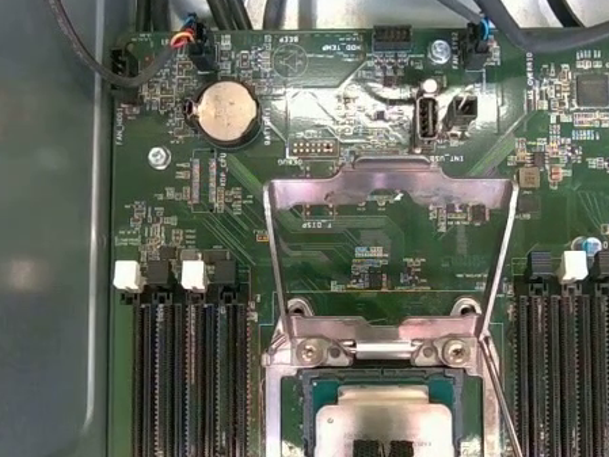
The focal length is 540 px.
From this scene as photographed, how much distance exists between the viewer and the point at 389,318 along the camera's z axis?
0.17 meters

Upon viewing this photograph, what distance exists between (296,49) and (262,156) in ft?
0.13

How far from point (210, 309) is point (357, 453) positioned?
64 mm

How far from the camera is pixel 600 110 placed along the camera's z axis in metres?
0.17

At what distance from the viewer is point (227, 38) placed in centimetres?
18.9

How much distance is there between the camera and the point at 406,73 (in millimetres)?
182

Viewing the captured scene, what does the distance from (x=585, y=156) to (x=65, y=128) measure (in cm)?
16.4

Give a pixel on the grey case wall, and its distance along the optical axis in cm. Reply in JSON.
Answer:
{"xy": [3, 266], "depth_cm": 13.5}

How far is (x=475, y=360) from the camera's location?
16.6 centimetres

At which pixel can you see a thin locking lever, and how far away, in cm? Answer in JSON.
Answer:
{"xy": [505, 400], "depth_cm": 16.5}

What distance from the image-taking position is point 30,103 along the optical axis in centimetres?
14.9

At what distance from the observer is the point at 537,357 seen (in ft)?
0.54

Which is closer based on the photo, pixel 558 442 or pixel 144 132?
pixel 558 442

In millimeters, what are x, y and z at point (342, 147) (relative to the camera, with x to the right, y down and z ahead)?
(13, -27, 181)

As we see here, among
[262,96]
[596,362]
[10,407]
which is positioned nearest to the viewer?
[10,407]

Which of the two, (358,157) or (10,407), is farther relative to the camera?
(358,157)

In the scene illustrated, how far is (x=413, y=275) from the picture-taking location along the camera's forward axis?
6.85 inches

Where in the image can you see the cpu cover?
[389, 172]

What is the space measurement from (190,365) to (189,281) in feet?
0.11

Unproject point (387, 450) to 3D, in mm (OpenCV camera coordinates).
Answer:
(25, 68, 159)
